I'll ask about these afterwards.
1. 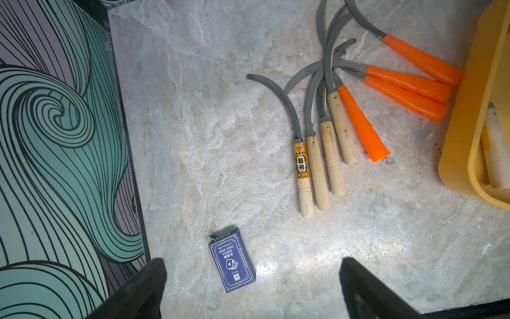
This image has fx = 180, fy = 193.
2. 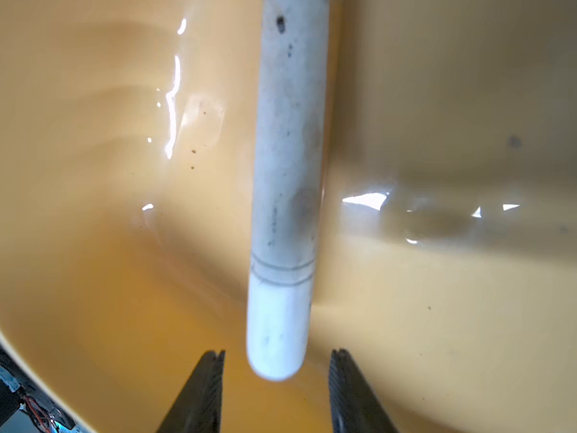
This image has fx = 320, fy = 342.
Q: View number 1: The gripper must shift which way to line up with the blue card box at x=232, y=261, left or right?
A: left
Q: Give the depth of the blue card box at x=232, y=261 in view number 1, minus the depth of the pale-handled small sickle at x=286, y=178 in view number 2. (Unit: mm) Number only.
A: 244
